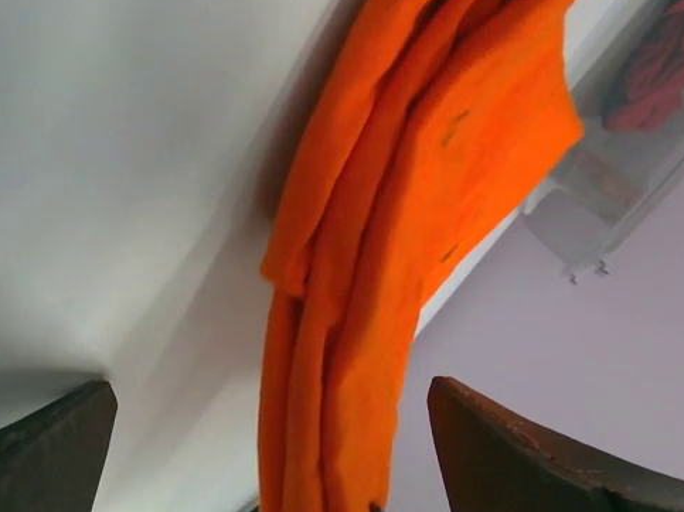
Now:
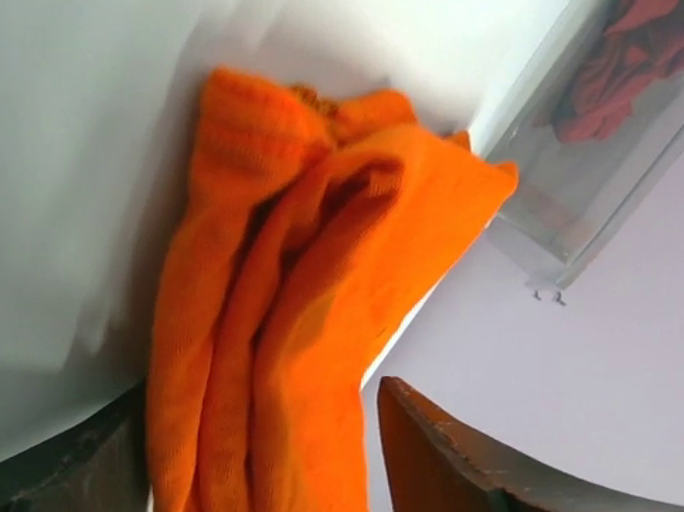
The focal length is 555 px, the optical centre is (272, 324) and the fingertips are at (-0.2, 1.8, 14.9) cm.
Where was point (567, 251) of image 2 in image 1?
[619, 217]
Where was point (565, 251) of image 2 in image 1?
[618, 219]
